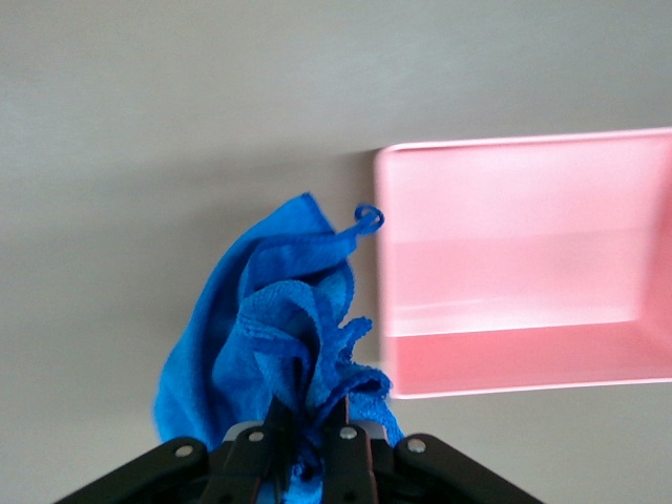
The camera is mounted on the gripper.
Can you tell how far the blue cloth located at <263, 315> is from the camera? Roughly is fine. About 0.14 meters from the camera.
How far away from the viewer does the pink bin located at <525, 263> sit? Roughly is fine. Estimated at 0.44 meters.
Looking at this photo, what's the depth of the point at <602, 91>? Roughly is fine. I'd say 0.38 meters.
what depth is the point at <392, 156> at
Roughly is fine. It's roughly 0.40 meters from the lens.
